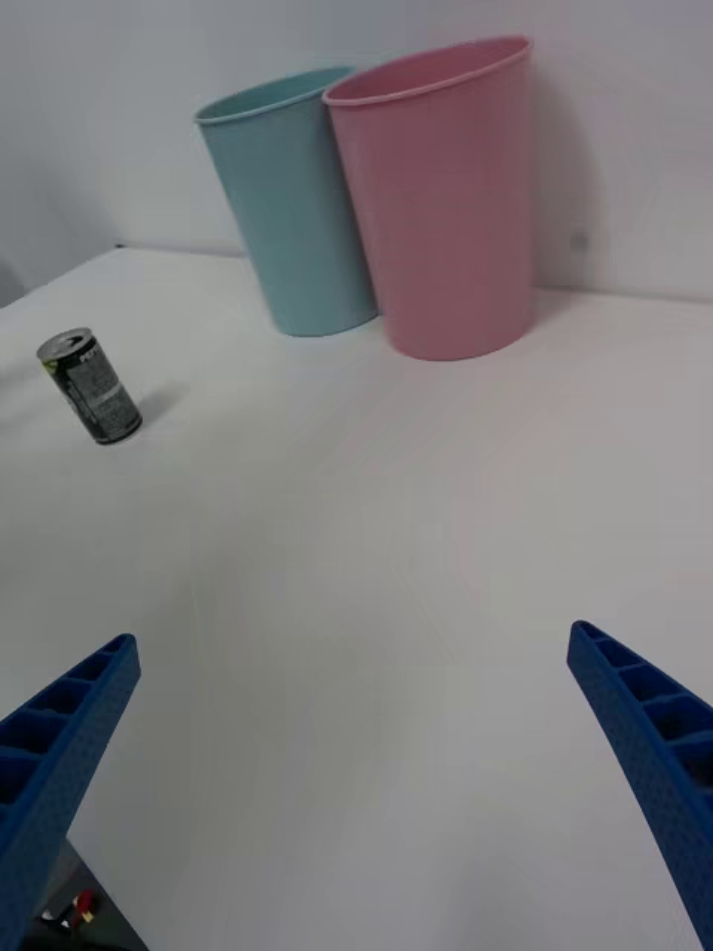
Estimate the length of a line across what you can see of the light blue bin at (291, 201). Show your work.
True size ≈ 26.3 cm
Opposite edges: (271, 83), (339, 332)
Size in the image = √((339 − 271)² + (332 − 83)²) = 258 px
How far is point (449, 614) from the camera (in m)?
0.34
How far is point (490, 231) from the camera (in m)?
0.47
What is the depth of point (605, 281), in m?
0.56
